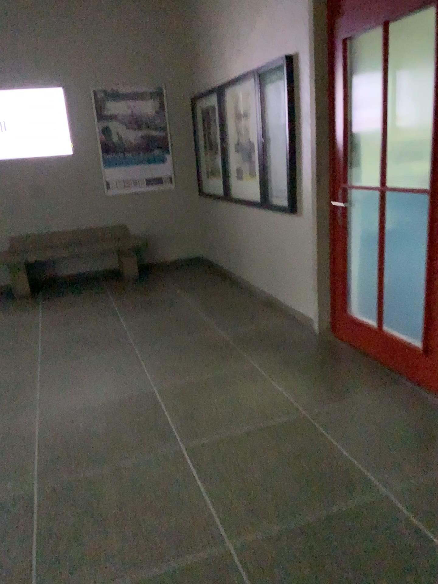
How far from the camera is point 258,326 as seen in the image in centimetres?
402

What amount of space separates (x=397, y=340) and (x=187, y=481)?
154 centimetres

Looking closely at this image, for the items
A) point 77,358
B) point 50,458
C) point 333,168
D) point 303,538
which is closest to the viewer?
point 303,538

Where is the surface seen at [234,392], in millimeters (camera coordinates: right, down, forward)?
(102, 644, 2920)

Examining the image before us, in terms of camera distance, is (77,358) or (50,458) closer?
(50,458)

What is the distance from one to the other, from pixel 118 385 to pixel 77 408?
33 cm

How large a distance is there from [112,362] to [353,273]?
182cm

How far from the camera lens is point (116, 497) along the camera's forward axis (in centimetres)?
210

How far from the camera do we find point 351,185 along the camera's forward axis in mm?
3156

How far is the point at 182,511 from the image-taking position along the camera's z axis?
1990 mm

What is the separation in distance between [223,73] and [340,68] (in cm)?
203

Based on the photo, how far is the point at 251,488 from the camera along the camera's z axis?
6.84 feet

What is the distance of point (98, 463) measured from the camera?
235 cm

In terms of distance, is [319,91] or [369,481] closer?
[369,481]

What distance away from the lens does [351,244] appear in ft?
10.7

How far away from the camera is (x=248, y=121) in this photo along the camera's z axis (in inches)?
169

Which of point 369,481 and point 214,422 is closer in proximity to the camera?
point 369,481

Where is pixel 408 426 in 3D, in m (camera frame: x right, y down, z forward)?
(0.95, 0.71, 2.43)

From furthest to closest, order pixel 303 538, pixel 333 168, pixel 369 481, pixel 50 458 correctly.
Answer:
pixel 333 168, pixel 50 458, pixel 369 481, pixel 303 538

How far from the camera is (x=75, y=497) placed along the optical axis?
6.97 ft

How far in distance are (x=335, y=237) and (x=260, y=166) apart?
1.16m

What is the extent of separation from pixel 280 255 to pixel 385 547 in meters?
2.72

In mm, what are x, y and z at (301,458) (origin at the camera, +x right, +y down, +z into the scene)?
(387, 806, 2256)
